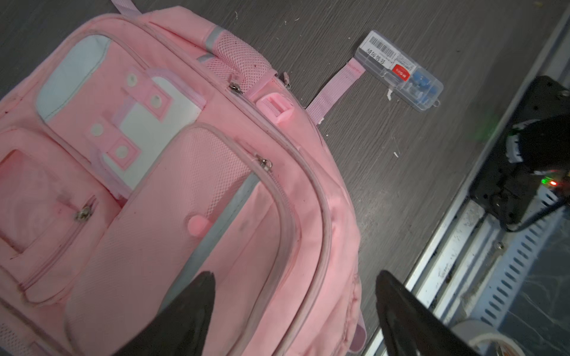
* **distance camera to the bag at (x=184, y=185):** 169 millimeters
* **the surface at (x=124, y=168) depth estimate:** 196 millimeters
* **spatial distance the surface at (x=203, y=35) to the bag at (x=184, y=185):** 153 millimeters
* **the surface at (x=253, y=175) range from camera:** 153 millimeters
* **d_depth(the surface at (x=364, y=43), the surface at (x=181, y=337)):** 207 millimeters
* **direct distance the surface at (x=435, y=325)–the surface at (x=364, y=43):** 309 millimeters
